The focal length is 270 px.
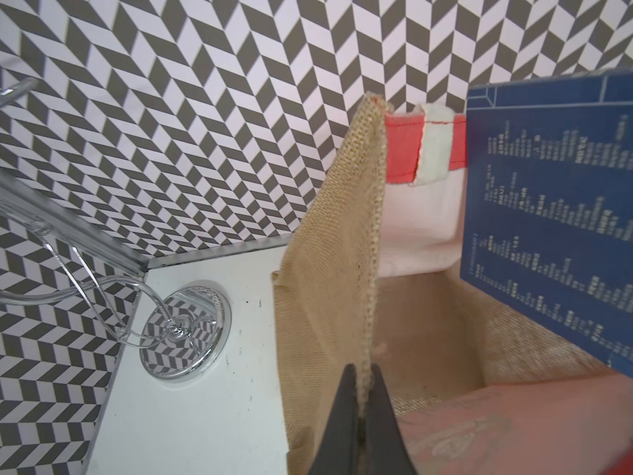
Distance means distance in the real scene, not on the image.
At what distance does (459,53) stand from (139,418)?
634mm

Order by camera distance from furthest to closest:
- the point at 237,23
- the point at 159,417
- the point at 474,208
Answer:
the point at 159,417
the point at 237,23
the point at 474,208

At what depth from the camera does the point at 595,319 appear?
12.5 centimetres

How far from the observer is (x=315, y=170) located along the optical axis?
41.2 cm

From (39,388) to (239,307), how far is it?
29.5cm

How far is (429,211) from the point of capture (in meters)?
0.171

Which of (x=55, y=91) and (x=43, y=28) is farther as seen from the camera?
(x=55, y=91)

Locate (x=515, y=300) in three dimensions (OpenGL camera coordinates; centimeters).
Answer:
(13.0, -3.8, -16.5)

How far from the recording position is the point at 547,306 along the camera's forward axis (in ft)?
0.481

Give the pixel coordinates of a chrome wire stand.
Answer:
(185, 329)

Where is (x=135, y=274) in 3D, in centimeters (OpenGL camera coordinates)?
(-37.2, -7.1, -57.2)

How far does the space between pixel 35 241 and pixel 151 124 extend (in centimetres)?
27.6

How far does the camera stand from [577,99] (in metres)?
0.110

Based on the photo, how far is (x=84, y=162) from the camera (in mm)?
401

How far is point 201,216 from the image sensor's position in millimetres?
487

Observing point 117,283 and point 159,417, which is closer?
point 159,417

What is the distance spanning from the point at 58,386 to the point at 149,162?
1.177ft

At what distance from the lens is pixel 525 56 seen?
29.1 centimetres
